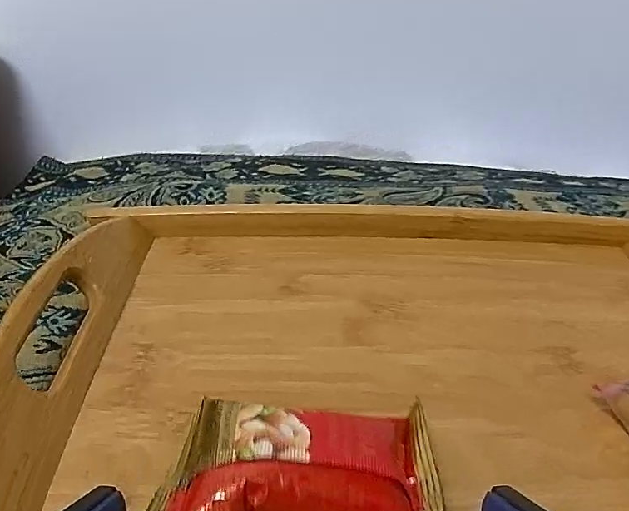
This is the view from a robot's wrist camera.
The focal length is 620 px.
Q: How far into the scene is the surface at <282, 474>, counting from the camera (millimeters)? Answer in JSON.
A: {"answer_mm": 164}
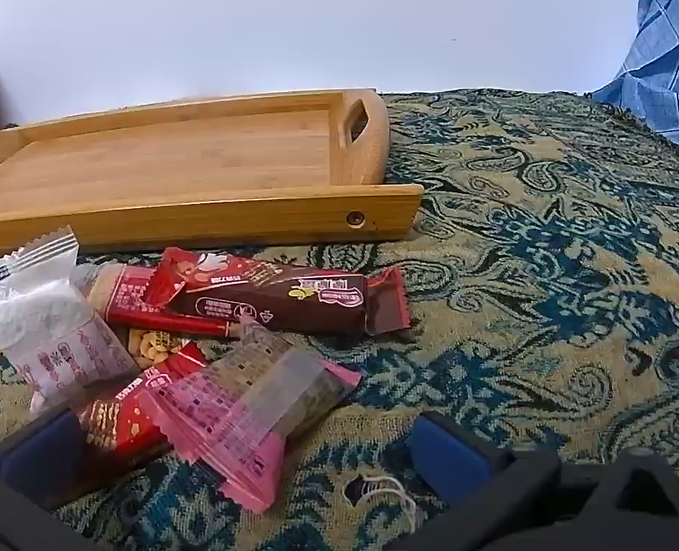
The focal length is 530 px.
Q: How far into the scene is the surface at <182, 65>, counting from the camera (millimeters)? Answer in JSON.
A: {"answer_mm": 653}
